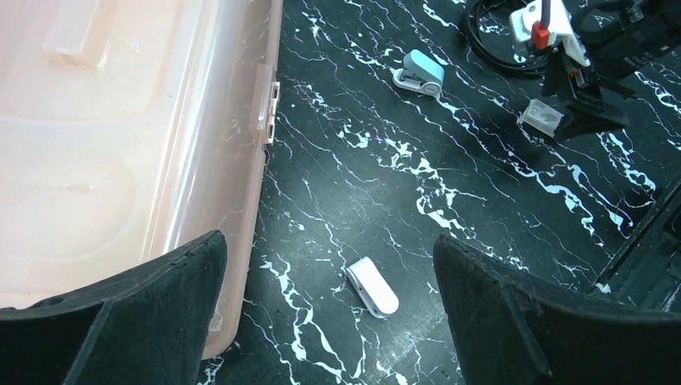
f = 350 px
To grasp the stapler seen at column 419, row 78, the gripper must open about 5.3 cm.
The depth of the stapler seen at column 419, row 78 is 47.1 cm.
